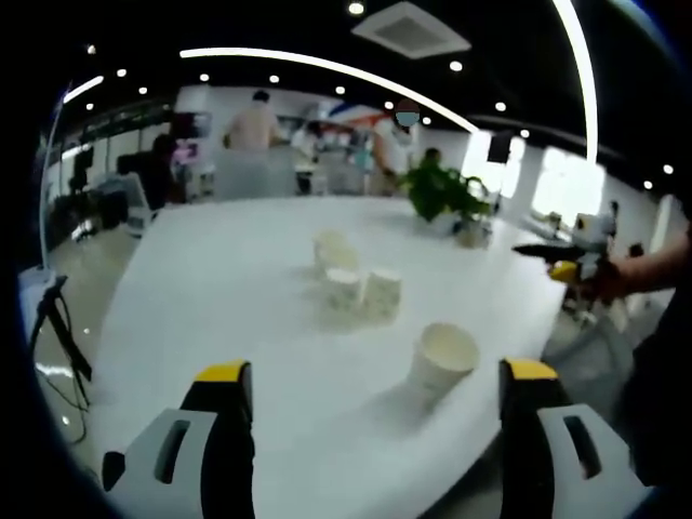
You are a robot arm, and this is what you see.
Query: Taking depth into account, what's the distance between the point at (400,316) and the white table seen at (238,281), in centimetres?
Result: Around 32.0 cm, point to point.
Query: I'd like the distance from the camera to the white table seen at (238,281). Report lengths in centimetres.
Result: 40.2 cm or so.
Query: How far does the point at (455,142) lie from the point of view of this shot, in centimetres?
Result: Roughly 534.1 cm.
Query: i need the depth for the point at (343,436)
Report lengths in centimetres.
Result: 19.4 cm from the camera.
